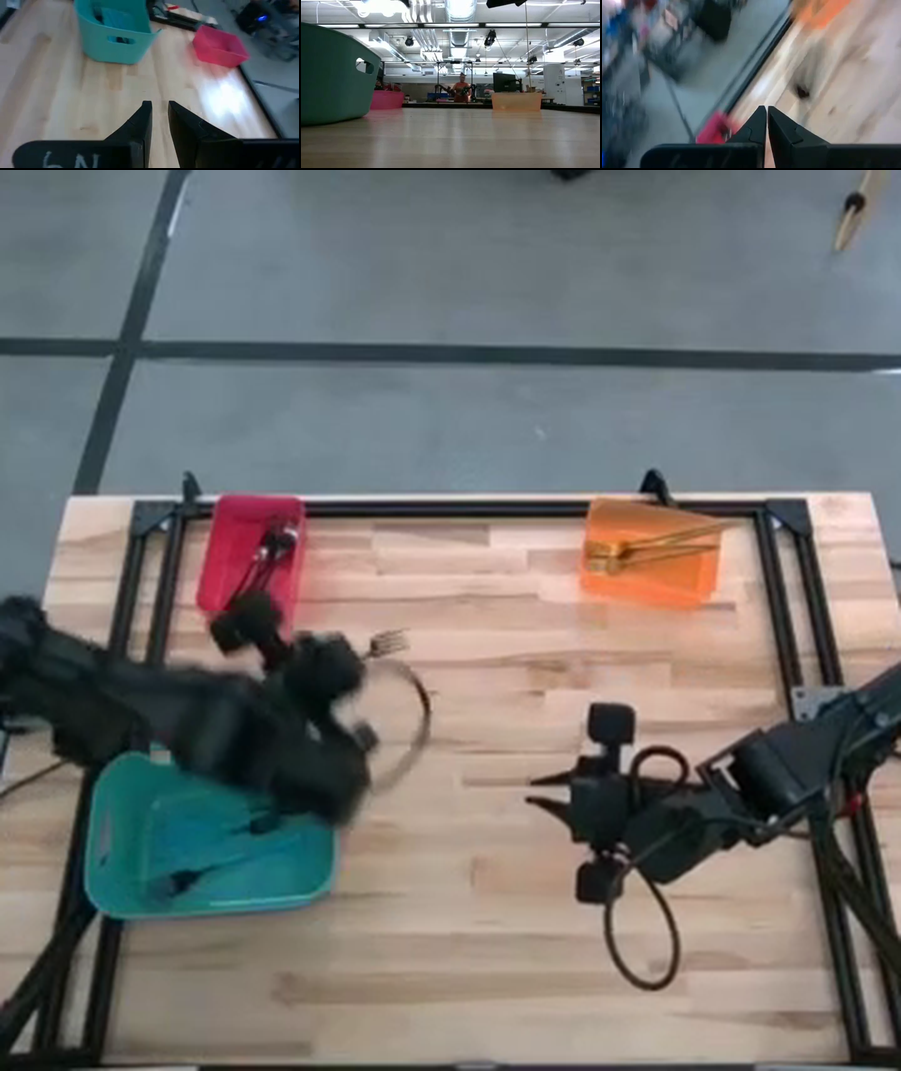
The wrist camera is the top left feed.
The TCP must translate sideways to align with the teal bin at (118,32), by 6.8cm left.
